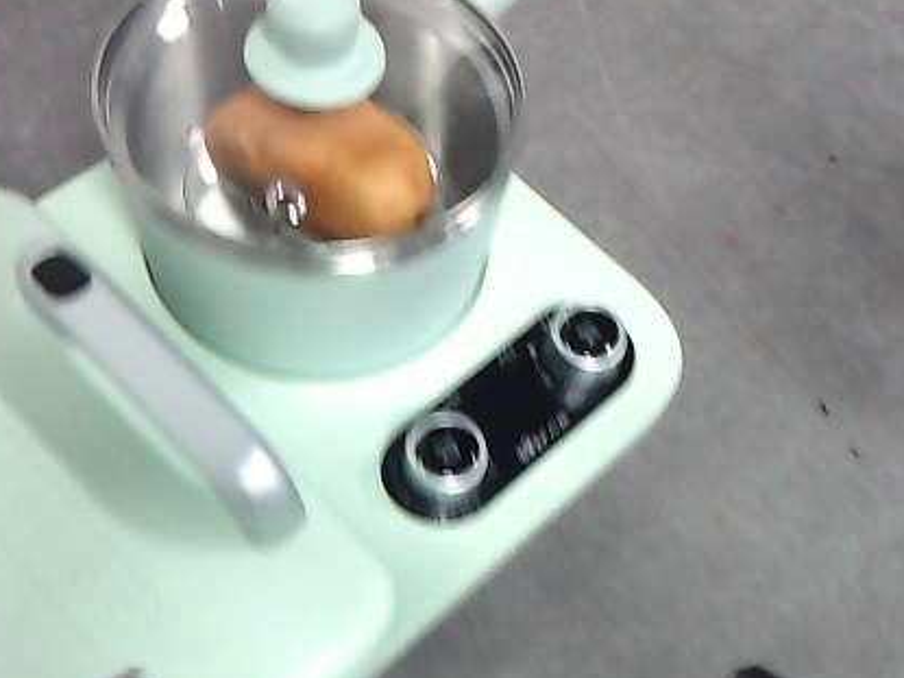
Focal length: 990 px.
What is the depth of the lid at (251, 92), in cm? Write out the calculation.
True size ≈ 15.7 cm
Edge pixels: (96, 63), (513, 141)
Size in the image = √((513 - 96)² + (141 - 63)²) = 424 px
Distance from the camera = focal length × true size / size in the image = 990 × 15.7 / 424 = 36.7 cm
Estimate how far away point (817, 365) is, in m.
0.51
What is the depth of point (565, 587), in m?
0.45
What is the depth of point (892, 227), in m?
0.55
